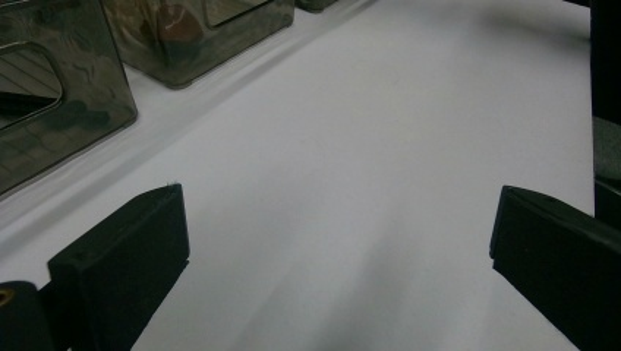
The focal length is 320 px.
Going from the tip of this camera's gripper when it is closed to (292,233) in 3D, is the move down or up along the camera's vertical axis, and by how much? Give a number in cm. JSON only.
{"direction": "down", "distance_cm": 2.1}

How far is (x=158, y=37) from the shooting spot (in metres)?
0.19

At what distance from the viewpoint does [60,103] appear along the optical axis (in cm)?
15.3

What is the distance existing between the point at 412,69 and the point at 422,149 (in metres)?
0.10

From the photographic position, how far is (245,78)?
239 millimetres

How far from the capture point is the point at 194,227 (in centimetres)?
15.4

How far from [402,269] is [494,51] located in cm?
27.5

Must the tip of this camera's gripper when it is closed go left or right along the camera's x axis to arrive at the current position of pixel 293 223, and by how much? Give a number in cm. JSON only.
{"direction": "left", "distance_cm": 1.8}

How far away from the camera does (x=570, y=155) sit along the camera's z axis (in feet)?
0.73

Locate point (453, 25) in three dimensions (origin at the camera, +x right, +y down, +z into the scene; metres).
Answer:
(0.157, -0.166, 0.348)

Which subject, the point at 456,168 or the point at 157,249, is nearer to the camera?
the point at 157,249

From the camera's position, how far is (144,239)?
0.229 feet

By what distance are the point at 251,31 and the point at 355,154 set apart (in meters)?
0.14

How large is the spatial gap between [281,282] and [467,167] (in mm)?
140

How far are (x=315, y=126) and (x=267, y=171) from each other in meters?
0.05

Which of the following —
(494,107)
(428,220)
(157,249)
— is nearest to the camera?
(157,249)

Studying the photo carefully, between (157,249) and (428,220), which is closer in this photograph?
(157,249)

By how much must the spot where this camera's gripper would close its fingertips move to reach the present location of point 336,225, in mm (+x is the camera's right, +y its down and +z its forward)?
(3, 18, 50)

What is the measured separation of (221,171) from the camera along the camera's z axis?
0.586 feet

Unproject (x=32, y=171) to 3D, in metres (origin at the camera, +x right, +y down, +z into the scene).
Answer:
(-0.139, -0.002, 0.158)

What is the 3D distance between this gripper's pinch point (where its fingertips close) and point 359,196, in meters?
0.07

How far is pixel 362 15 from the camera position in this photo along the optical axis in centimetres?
33.7

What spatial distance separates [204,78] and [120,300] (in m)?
0.20

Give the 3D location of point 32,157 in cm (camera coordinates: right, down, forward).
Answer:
(-13.6, -0.9, 15.4)

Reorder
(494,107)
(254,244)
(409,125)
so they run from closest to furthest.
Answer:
(254,244) → (409,125) → (494,107)

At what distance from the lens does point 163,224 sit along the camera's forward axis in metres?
0.08
